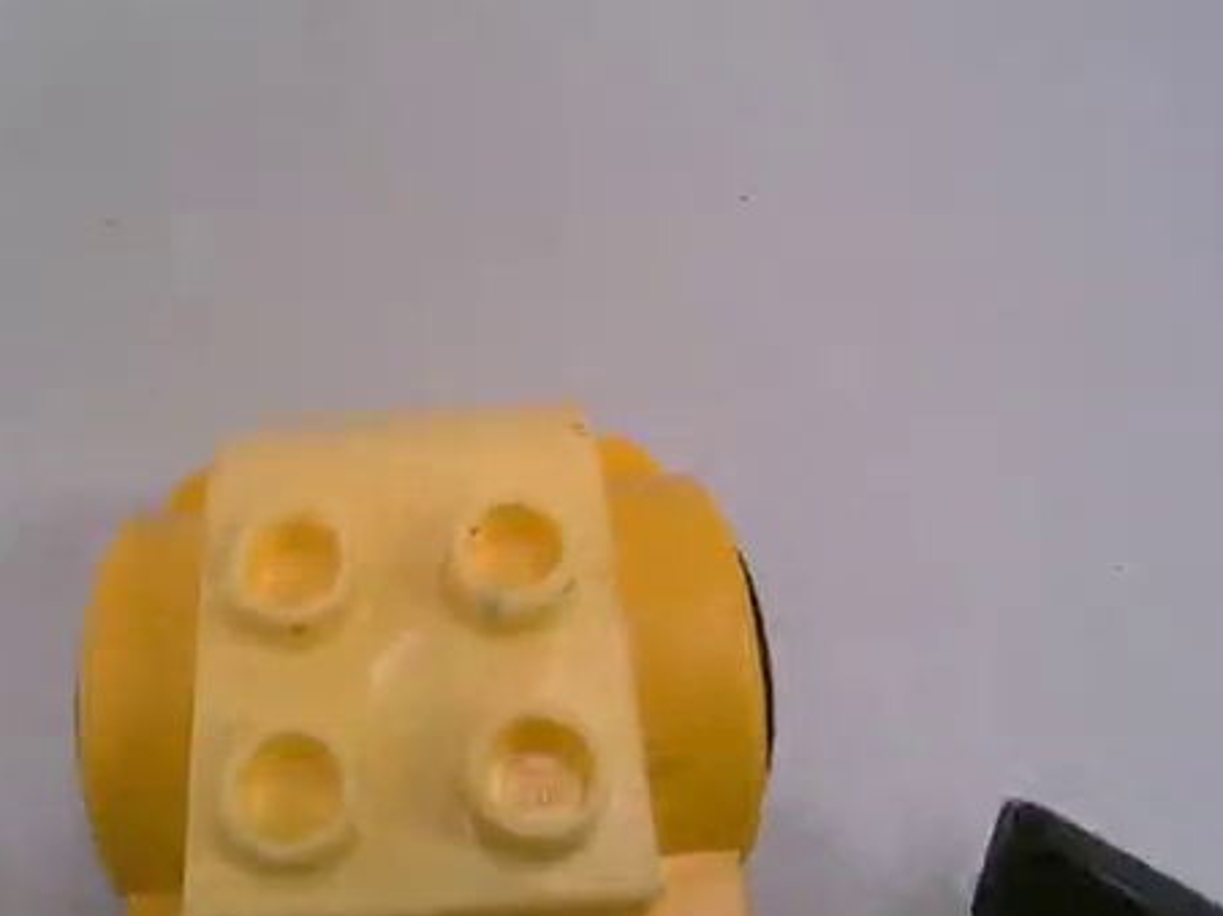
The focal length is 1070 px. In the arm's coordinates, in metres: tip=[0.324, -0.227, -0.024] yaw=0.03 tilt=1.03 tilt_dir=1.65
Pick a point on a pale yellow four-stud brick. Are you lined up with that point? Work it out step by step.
Pale yellow four-stud brick: at (411, 672)
Going straight down, the gripper lands at: (460, 871)
Error right in the image ≈ -0.001 m
Error up in the image ≈ 0.008 m
Image right, in the arm's axes = (cos(yaw), sin(yaw)) = (cos(0.03), sin(0.03)) = (1.000, 0.030)
Image up, in the arm's axes = (-sin(yaw), cos(yaw)) = (-0.030, 1.000)
Move = error right · image right + error up · image up = -0.001 · (1.000, 0.030) + 0.008 · (-0.030, 1.000) = (-0.001, 0.008) m
Target = tip + move = (0.324, -0.227) + (-0.001, 0.008) = (0.323, -0.219) m
Length of the move = √((-0.001)² + 0.008²) = 0.008 m
Lined up (within 0.02 m)? 0.008 < 0.02, so yes
